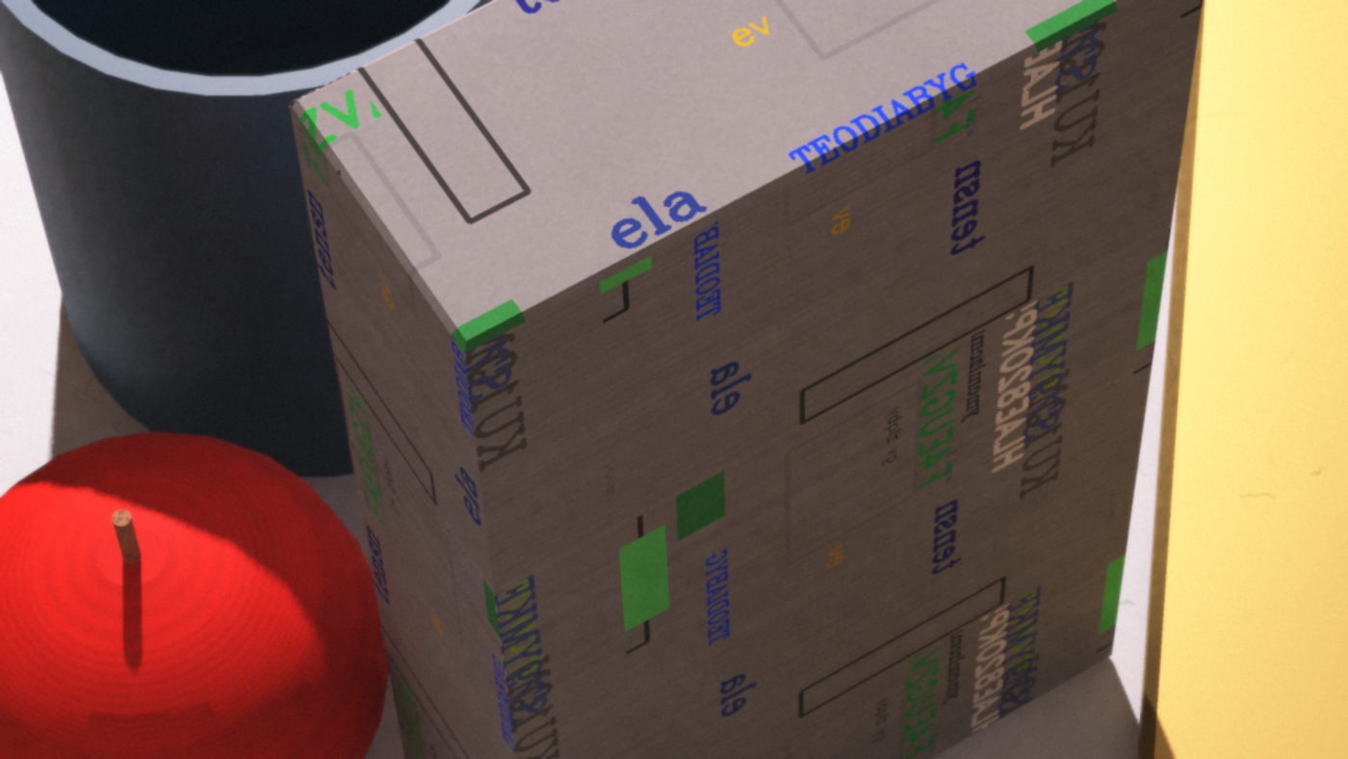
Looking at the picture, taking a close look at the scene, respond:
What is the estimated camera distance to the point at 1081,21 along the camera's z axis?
0.457m

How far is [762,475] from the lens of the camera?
0.497m

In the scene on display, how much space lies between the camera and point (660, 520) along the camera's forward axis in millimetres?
491

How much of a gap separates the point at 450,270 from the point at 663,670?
9.7cm

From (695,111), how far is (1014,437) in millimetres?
93

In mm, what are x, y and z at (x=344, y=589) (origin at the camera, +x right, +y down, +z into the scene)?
(-44, 28, 559)

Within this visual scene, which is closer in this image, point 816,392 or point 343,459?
point 816,392

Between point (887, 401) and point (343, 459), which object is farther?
point (343, 459)

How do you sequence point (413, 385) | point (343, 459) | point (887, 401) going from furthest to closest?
point (343, 459)
point (887, 401)
point (413, 385)

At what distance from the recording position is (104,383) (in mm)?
628

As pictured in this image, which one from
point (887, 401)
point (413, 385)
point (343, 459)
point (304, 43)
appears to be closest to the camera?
point (413, 385)

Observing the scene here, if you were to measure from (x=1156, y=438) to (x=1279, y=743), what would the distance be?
0.060 meters

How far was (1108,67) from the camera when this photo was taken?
1.534 ft

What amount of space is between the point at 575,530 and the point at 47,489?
0.107m

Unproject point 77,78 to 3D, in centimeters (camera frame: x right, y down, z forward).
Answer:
(-7.9, -4.0, 54.6)

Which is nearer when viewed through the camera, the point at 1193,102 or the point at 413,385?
the point at 413,385

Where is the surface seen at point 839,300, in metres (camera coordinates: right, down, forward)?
(0.019, -0.009, 0.474)

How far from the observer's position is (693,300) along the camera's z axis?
1.494ft

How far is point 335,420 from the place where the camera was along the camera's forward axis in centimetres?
60.8

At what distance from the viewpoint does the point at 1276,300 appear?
61.9 centimetres

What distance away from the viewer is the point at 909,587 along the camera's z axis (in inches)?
21.43

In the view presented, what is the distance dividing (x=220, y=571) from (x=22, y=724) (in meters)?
0.033

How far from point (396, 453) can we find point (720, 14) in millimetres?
71
